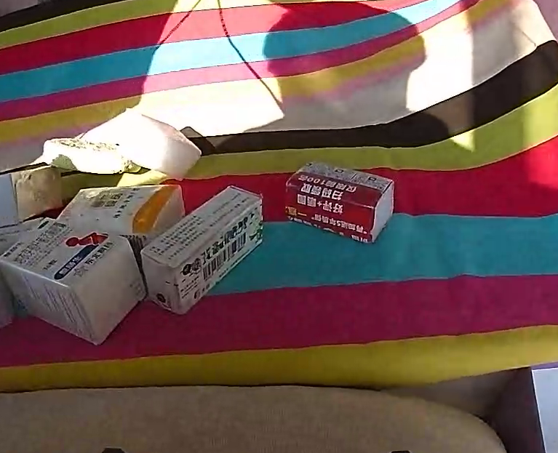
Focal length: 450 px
Weighing the spot at (457, 182) against the spot at (345, 241) for camera distance, the nearer is the spot at (345, 241).
Looking through the camera, the spot at (117, 106) is about forty-eight centimetres away.
Looking through the camera, the spot at (327, 308) is about twenty-two centimetres away.
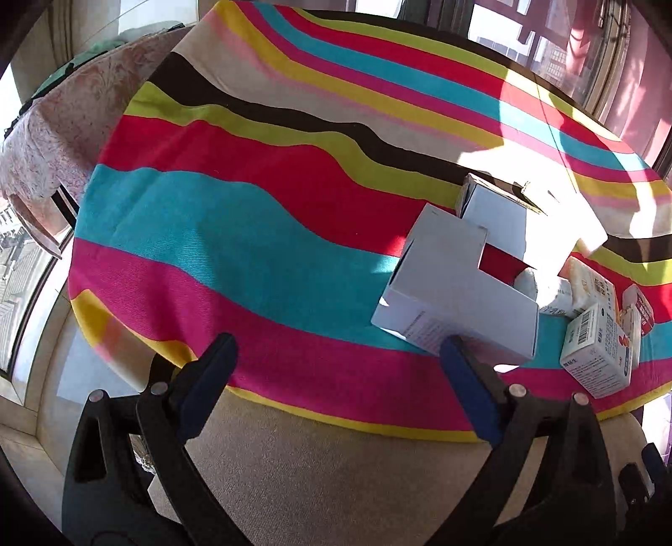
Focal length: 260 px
Weighing the spot at (453, 240) against the spot at (549, 153) for camera distance, the nearer is the spot at (453, 240).
Looking through the camera, the spot at (518, 134) is about thirty-two centimetres away.
Looking through the camera, the spot at (398, 106) is about thirty centimetres away.
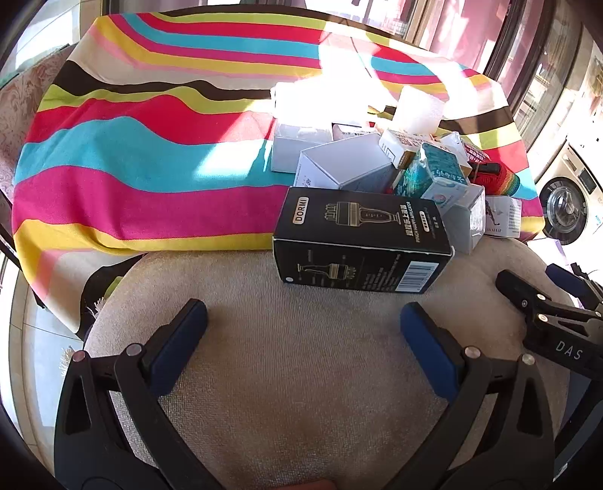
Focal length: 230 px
Weighing the spot at (259, 383) against the spot at (248, 282) for camera distance, the nearer is the spot at (259, 383).
Looking through the camera, the spot at (481, 165) is about eighteen centimetres away.
Looking through the camera, the spot at (317, 112) is about nineteen centimetres away.
